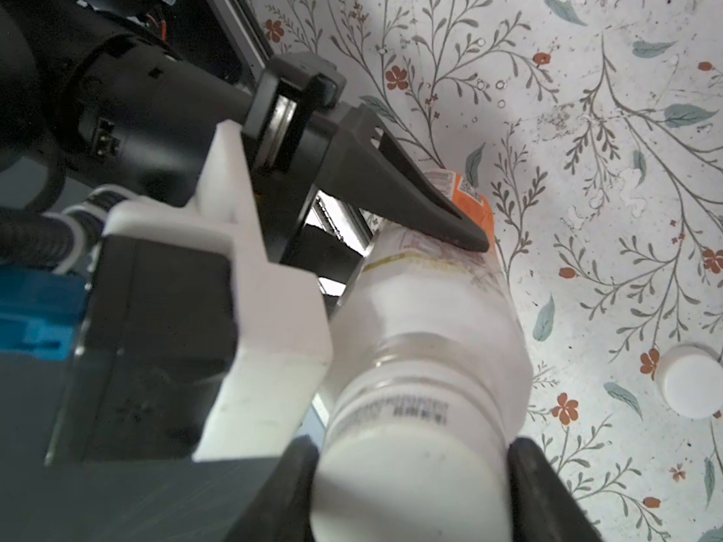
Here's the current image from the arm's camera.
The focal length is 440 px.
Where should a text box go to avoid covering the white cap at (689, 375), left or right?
left
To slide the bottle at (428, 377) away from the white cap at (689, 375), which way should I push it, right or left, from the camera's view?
left
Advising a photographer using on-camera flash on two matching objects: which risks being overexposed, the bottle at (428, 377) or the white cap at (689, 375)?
the bottle
